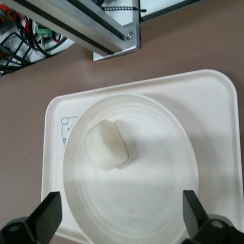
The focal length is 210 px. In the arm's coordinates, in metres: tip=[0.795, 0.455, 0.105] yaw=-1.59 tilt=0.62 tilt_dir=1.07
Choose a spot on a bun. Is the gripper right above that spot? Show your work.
Bun: pixel (105, 144)
Going straight down, the gripper lands at: (171, 179)
Error right in the image ≈ -0.071 m
Error up in the image ≈ 0.042 m
Image right, in the arm's axes = (cos(yaw), sin(yaw)) = (cos(-1.59), sin(-1.59)) = (-0.019, -1.000)
Image up, in the arm's axes = (-sin(yaw), cos(yaw)) = (1.000, -0.019)
Move = error right × image right + error up × image up = -0.071 × (-0.019, -1.000) + 0.042 × (1.000, -0.019) = (0.043, 0.070) m
Target = tip + move = (0.795, 0.455) + (0.043, 0.070) = (0.838, 0.525) m
Distance to move = √(0.043² + 0.070²) = 0.082 m
Lined up (within 0.02 m)? 0.082 ≥ 0.02, so no
